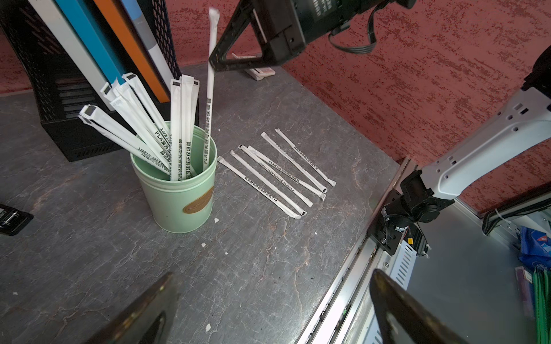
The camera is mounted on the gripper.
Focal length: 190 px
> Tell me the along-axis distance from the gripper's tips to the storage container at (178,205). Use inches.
Roughly 6.4in.
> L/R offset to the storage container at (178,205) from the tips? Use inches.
5.3in left.
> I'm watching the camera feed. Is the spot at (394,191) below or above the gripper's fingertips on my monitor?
Above.
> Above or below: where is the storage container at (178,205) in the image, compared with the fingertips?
Above.
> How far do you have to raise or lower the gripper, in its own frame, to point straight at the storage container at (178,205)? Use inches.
3.1in down.
